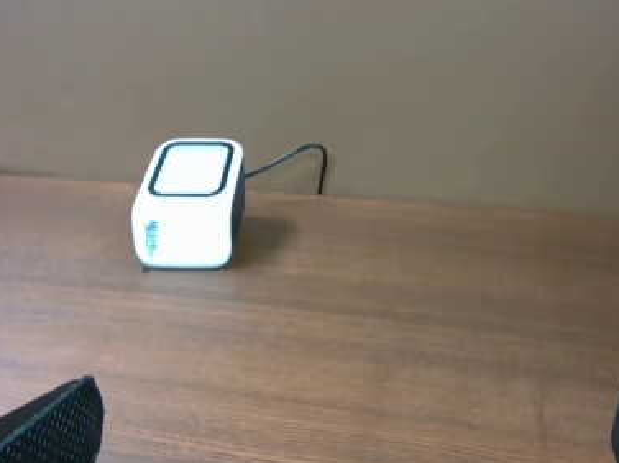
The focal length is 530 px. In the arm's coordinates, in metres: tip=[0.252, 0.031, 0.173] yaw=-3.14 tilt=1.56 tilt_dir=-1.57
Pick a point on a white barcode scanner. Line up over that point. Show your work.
White barcode scanner: at (189, 204)
Where the gripper would land: below the image
Offset right in the image: about -0.152 m
Offset up in the image: about 0.364 m
Image right, in the arm's axes = (cos(yaw), sin(yaw)) = (cos(-3.14), sin(-3.14)) = (-1.000, -0.002)
Image up, in the arm's axes = (-sin(yaw), cos(yaw)) = (0.002, -1.000)
Move = offset right * image right + offset up * image up = -0.152 * (-1.000, -0.002) + 0.364 * (0.002, -1.000) = (0.153, -0.364) m
New position = tip + move = (0.252, 0.031) + (0.153, -0.364) = (0.405, -0.333) m
Length of the move = sqrt(0.153^2 + (-0.364)^2) = 0.395 m
Lined up to begin with (within 0.02 m)? 0.395 >= 0.02, so no
